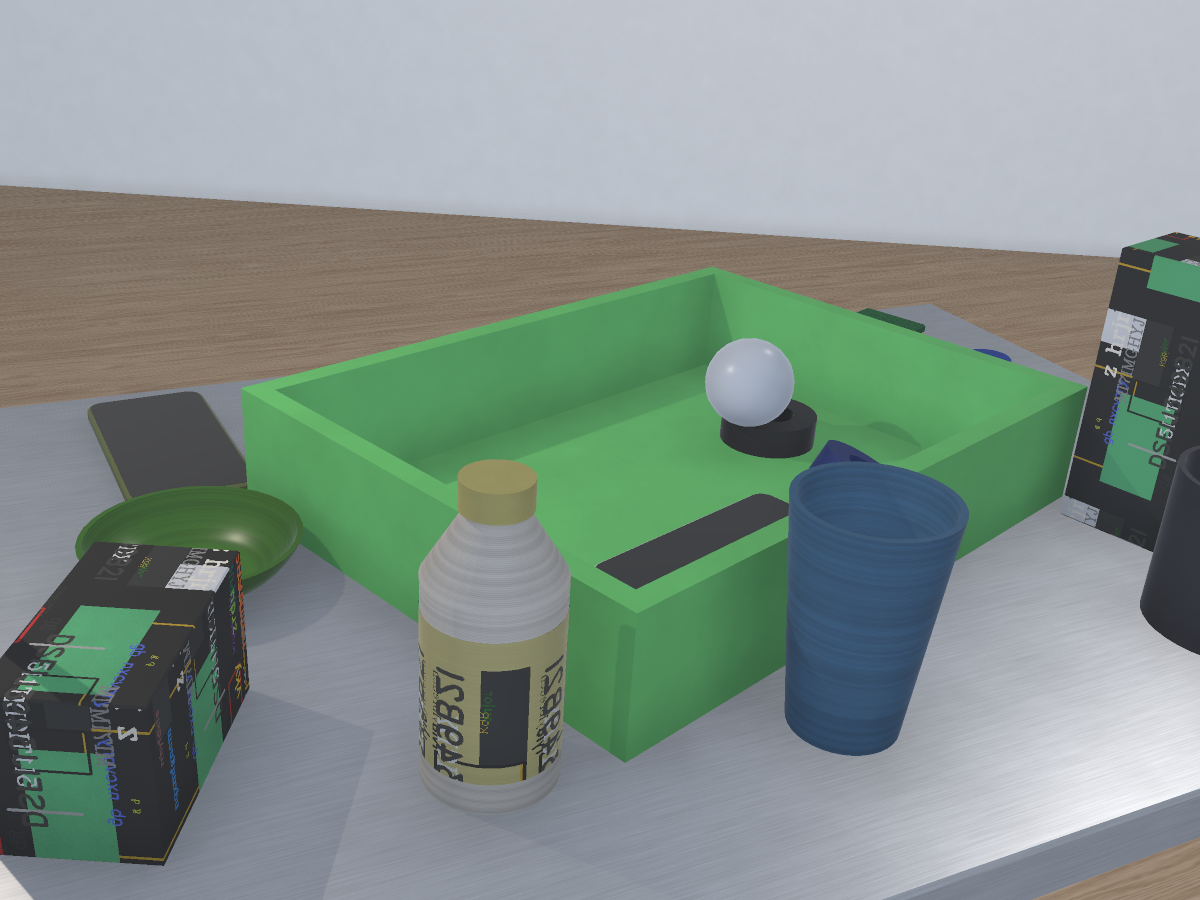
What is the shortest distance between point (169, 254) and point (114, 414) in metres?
2.811

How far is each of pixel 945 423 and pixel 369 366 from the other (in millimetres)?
376

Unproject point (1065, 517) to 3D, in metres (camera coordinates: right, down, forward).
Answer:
(0.285, 0.041, 0.784)

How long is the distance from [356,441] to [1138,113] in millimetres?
3723

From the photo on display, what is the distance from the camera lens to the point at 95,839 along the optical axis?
47.2 centimetres

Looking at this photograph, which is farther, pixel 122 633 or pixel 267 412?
pixel 267 412

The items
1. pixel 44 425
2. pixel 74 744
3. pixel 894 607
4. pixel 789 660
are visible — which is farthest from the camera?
pixel 44 425

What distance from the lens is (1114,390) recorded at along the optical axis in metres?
0.741

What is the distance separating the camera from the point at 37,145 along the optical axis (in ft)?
12.973

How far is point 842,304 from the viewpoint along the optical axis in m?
3.389

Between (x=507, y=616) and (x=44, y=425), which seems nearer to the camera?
(x=507, y=616)

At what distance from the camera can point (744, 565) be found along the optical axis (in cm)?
56.2

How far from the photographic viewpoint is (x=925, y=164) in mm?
3881

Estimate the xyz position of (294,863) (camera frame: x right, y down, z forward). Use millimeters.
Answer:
(-115, 156, 482)

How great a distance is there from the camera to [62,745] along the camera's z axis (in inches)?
17.89

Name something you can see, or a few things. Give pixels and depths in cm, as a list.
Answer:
- box [120, 702]: 44.8 cm

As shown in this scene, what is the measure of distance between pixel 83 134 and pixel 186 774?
388.1 cm

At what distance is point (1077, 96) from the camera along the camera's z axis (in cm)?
378.3
